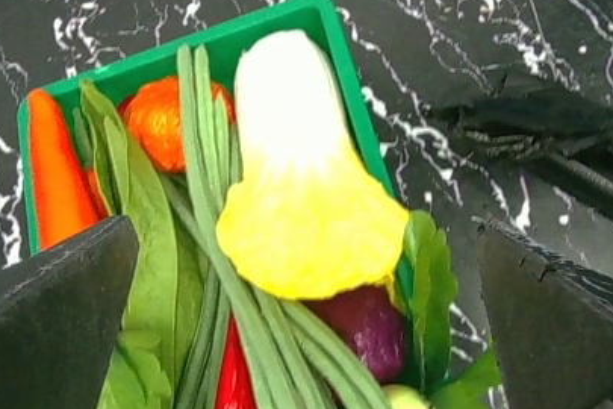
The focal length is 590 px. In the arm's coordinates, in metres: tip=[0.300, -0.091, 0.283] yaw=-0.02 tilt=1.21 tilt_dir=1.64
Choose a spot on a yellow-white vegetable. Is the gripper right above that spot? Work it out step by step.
Yellow-white vegetable: pixel (309, 227)
Where the gripper would land: (382, 305)
Gap right in the image ≈ -0.033 m
Gap up in the image ≈ 0.035 m
Image right, in the arm's axes = (cos(yaw), sin(yaw)) = (cos(-0.02), sin(-0.02)) = (1.000, -0.020)
Image up, in the arm's axes = (-sin(yaw), cos(yaw)) = (0.020, 1.000)
Move = gap right × image right + gap up × image up = -0.033 × (1.000, -0.020) + 0.035 × (0.020, 1.000) = (-0.032, 0.036) m
New position = tip + move = (0.300, -0.091) + (-0.032, 0.036) = (0.268, -0.055) m
Distance to move = √((-0.032)² + 0.036²) = 0.048 m
Lined up (within 0.02 m)? 0.048 ≥ 0.02, so no
